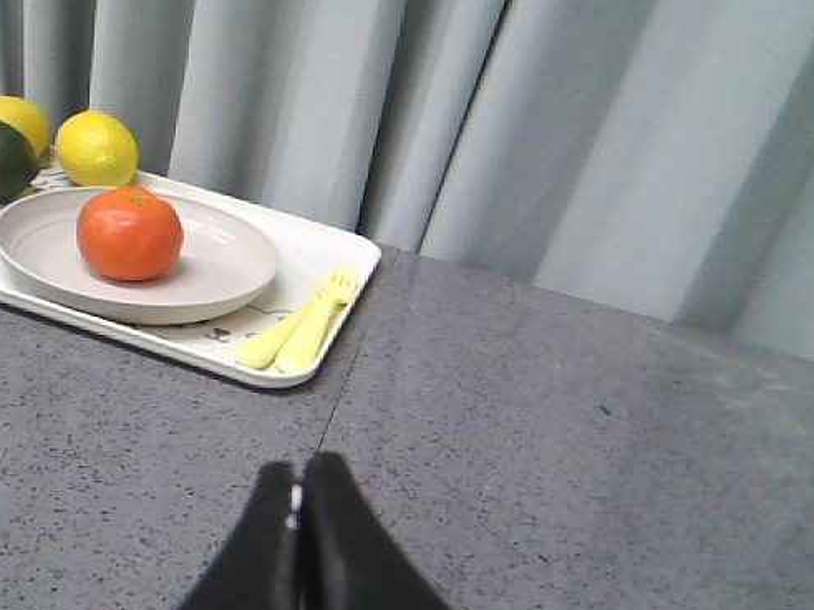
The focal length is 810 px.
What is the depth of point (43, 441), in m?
0.40
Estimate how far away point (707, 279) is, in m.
0.66
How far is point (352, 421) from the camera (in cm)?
46.8
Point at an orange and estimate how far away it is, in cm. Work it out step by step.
Pixel: (130, 232)
Edge pixels: (77, 233), (183, 233)
Span in pixels = 183 - 77 = 106 px
Physical span ≈ 7.1 cm
Distance = focal length · physical span / span in pixels = 810 · 7.1 / 106 = 54.3 cm
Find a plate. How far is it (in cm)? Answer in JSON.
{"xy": [226, 266], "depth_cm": 63.7}
